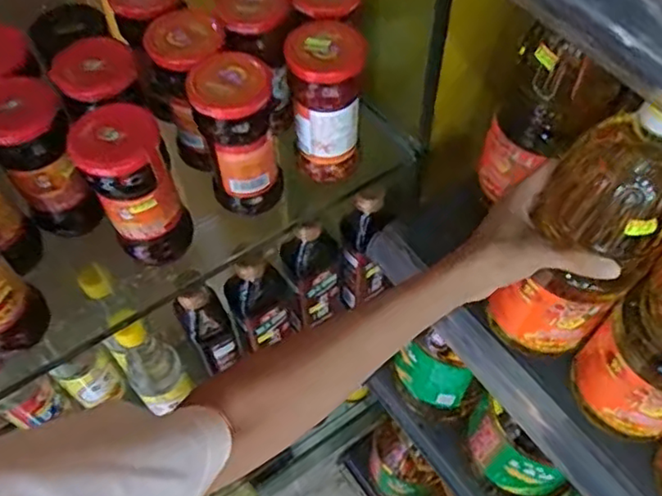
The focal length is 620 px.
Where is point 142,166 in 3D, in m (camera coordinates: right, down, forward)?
(-0.136, -0.058, 0.460)

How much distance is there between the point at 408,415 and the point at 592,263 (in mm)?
580

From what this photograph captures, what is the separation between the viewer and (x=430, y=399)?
2.836ft

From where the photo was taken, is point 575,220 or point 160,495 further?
point 575,220

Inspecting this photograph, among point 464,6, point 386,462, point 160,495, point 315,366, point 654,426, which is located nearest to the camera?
point 160,495

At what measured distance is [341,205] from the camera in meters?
0.725

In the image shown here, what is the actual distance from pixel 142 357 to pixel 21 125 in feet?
0.938

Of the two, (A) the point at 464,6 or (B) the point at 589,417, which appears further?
(A) the point at 464,6

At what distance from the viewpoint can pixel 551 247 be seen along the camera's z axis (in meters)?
0.469

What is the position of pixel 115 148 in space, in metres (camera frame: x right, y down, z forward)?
(-0.156, -0.072, 0.464)

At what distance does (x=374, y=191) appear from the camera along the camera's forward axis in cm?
69.4

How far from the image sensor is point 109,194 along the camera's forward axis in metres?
0.471

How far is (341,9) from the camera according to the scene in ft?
1.810

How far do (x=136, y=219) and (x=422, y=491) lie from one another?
2.529 ft

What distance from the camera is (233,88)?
48.5 centimetres

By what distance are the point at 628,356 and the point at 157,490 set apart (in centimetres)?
38.3

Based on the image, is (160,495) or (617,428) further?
(617,428)

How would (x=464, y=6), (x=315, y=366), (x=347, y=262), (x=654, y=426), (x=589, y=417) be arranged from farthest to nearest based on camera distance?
(x=347, y=262) > (x=464, y=6) > (x=589, y=417) > (x=654, y=426) > (x=315, y=366)

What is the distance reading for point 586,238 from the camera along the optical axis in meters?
0.458

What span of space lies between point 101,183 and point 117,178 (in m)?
0.013

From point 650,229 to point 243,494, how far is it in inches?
33.61

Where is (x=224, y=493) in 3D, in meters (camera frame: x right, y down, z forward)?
(-0.180, 0.417, 1.035)

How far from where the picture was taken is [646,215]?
42.6cm
